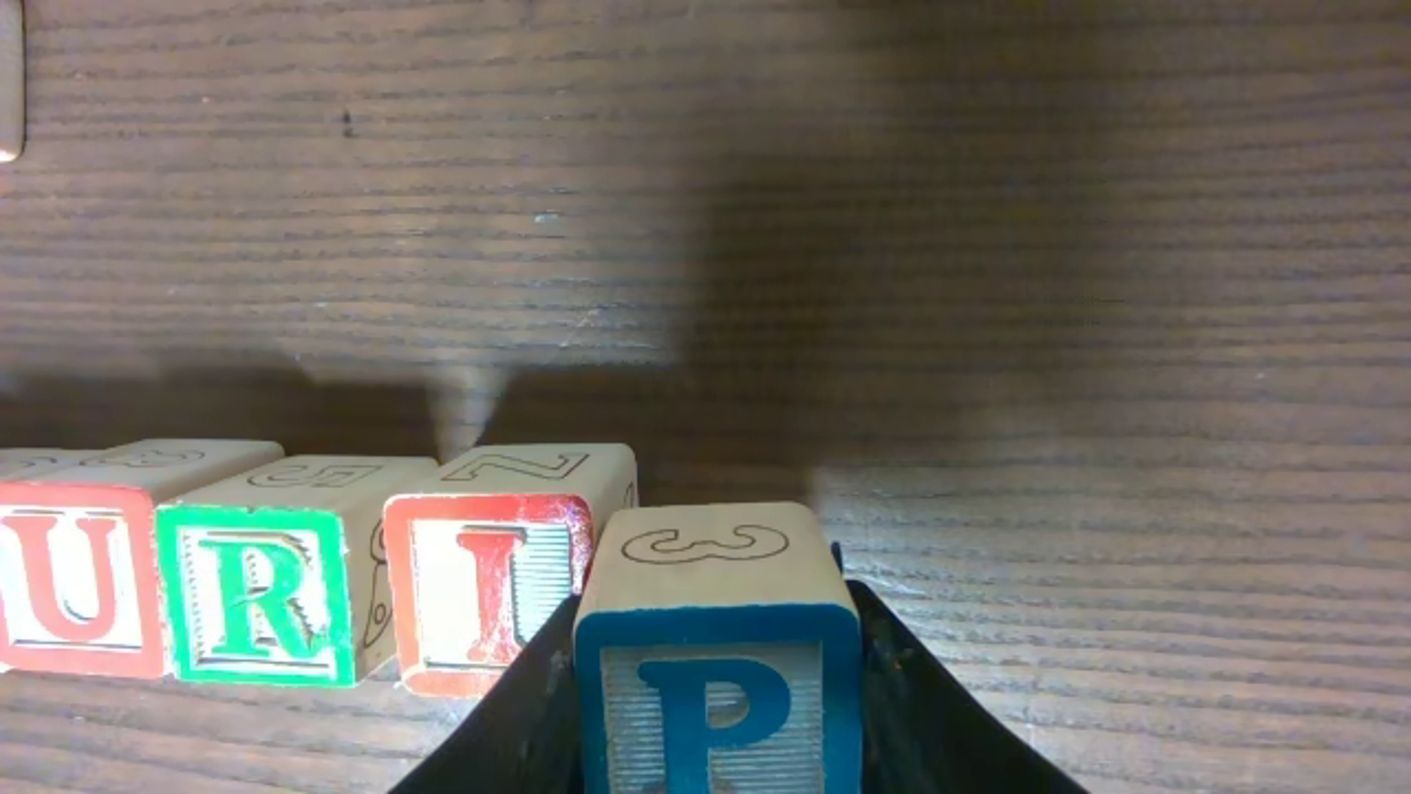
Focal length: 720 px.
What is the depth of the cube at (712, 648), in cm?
7.8
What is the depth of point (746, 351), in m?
0.12
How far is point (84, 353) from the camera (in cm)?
13.4
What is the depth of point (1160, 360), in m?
0.11
